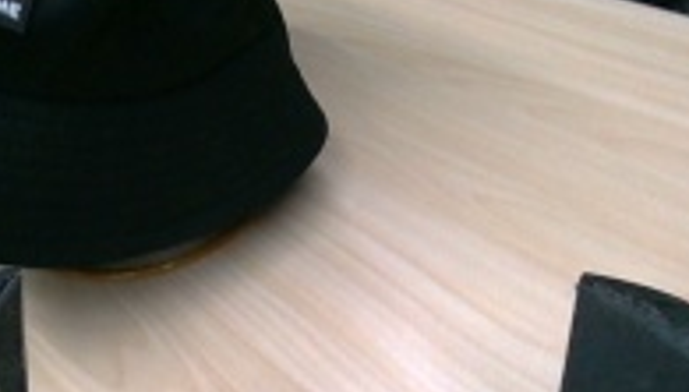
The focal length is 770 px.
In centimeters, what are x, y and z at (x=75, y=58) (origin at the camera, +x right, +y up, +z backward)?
(-9.6, 5.0, -26.7)

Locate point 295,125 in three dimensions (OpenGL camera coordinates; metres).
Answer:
(-0.024, 0.033, -0.363)

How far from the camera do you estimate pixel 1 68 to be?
10.34 inches

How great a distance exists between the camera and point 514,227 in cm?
36.4

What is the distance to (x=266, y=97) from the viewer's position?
34.6 cm

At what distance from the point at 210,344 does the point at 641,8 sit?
1.050ft

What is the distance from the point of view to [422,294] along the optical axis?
342mm

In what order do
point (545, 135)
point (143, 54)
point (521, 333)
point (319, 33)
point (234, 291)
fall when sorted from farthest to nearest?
point (319, 33), point (545, 135), point (234, 291), point (521, 333), point (143, 54)

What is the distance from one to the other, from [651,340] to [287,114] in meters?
0.284

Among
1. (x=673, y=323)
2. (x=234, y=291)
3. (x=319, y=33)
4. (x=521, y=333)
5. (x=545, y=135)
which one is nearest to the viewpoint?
(x=673, y=323)

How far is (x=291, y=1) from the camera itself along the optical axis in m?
0.546

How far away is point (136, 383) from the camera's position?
0.323 meters

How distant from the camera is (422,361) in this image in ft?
1.039

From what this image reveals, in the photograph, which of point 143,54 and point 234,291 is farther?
point 234,291

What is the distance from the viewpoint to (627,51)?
1.481 ft

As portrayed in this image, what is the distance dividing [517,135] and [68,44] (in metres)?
0.238

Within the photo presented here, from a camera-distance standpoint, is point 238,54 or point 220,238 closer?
point 238,54

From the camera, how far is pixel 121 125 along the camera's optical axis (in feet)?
0.981

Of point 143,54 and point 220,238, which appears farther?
point 220,238

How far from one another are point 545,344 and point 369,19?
0.269m

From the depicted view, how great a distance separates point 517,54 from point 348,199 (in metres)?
0.143

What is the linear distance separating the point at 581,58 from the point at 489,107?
2.47 inches

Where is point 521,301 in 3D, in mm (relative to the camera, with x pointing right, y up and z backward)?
(72, -45, -334)
